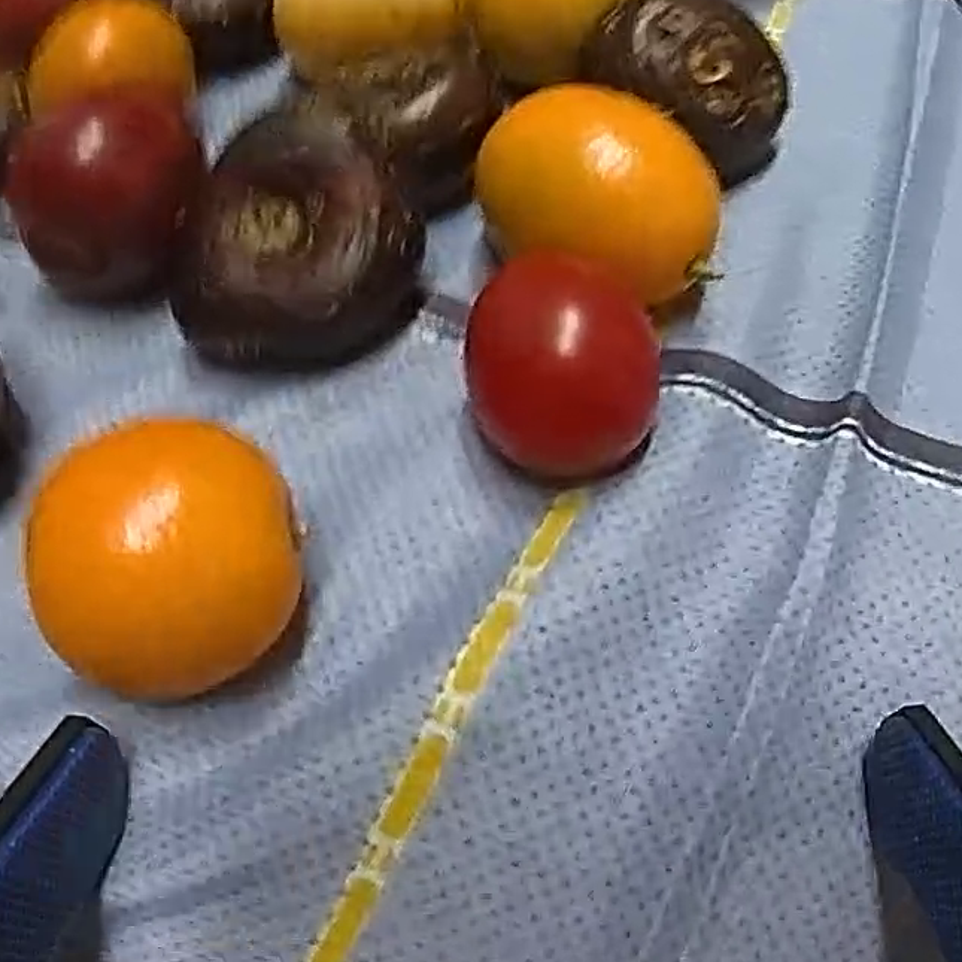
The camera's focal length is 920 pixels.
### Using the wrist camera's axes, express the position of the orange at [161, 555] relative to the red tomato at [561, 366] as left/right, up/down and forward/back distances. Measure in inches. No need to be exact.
left: 2, down: 1, back: 1

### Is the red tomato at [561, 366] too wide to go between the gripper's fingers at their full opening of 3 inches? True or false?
False.

